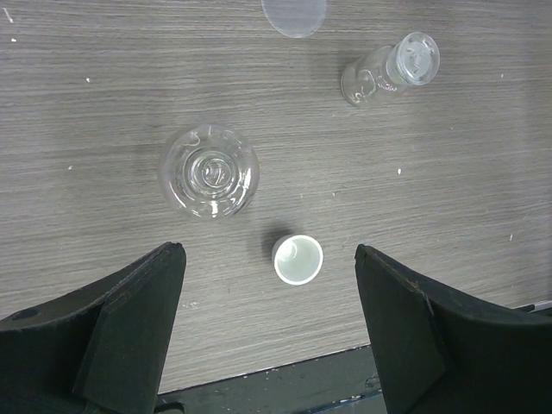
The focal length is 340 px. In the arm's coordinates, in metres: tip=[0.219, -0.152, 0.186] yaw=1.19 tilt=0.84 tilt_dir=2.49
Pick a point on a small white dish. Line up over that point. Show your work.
Small white dish: pixel (297, 256)
Going straight down, the gripper lands at: (226, 220)
Error right in the image ≈ 0.070 m
Error up in the image ≈ -0.040 m
Image right, in the arm's axes = (cos(yaw), sin(yaw)) = (cos(1.19), sin(1.19)) = (0.372, 0.928)
Image up, in the arm's axes = (-sin(yaw), cos(yaw)) = (-0.928, 0.372)
Move = error right · image right + error up · image up = 0.070 · (0.372, 0.928) + (-0.040) · (-0.928, 0.372) = (0.063, 0.050) m
Target = tip + move = (0.219, -0.152) + (0.063, 0.050) = (0.282, -0.102) m
Length of the move = √(0.063² + 0.050²) = 0.080 m
Lined up to begin with (within 0.02 m)? 0.080 ≥ 0.02, so no
